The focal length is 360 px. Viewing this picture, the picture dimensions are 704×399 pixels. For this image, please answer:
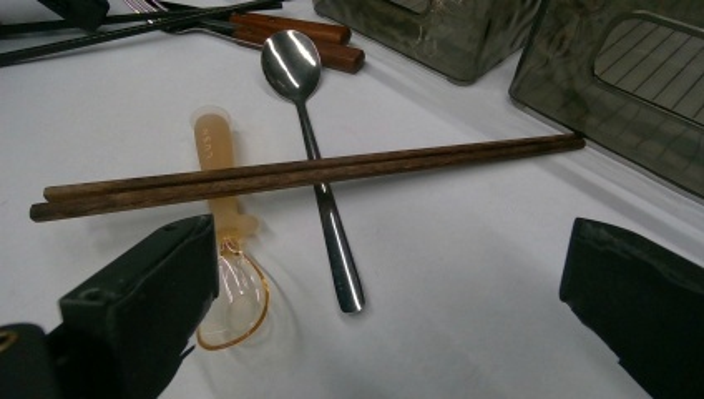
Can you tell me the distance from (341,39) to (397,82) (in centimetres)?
5.0

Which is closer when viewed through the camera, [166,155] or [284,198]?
[284,198]

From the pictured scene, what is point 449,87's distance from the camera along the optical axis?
216 millimetres

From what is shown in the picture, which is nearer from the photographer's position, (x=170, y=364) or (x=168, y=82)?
(x=170, y=364)

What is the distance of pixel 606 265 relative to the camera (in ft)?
0.24

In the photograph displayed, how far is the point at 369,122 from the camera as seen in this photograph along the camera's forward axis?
0.659 feet

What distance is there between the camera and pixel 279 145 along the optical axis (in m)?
0.19

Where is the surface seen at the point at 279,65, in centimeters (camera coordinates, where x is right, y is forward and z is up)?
(-4.3, 21.4, 8.0)

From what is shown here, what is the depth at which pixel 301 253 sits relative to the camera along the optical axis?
0.15 m

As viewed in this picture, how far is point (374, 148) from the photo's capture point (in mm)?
188

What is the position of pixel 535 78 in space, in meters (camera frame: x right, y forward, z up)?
(0.095, 0.185, 0.062)

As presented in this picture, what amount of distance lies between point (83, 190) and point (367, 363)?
130mm

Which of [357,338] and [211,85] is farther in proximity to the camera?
[211,85]

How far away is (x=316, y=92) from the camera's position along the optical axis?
21.9cm

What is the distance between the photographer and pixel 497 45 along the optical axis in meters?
0.21

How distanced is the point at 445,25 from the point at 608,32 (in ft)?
0.26

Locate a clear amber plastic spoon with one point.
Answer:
[224, 250]

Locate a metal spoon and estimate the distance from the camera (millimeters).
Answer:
[321, 192], 170 millimeters

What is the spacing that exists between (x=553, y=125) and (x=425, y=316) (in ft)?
0.42
